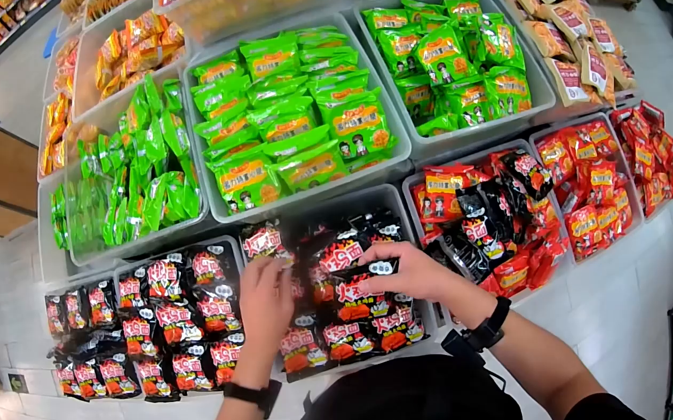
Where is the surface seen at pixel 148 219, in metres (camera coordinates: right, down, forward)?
(-0.284, 0.017, 0.442)

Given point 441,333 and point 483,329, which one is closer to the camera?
point 483,329

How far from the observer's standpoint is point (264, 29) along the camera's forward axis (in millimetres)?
519

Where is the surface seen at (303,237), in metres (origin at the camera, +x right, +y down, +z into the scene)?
(-0.062, 0.053, 0.615)

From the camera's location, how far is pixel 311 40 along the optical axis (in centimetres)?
48.8

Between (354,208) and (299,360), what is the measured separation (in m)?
0.320

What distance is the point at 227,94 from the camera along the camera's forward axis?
485 millimetres

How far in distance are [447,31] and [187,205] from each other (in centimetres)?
50.7

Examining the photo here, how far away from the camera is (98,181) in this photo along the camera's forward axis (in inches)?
27.13

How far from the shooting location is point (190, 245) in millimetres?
579

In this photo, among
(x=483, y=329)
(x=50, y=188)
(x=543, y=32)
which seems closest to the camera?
(x=483, y=329)

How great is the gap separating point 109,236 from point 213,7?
44.4 centimetres

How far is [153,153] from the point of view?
455 mm

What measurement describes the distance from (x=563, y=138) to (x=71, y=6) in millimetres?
1761

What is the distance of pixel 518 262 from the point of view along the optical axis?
550 millimetres

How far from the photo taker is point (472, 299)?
1.305ft

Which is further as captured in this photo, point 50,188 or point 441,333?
point 50,188

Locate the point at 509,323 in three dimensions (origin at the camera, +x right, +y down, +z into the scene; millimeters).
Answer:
(230, 148, 369)

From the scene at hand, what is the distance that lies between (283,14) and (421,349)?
2.147ft

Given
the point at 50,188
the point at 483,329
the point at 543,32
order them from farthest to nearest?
the point at 50,188
the point at 543,32
the point at 483,329

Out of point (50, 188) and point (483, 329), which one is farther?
point (50, 188)

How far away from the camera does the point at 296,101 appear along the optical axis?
0.441 meters

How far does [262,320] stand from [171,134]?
1.062 ft
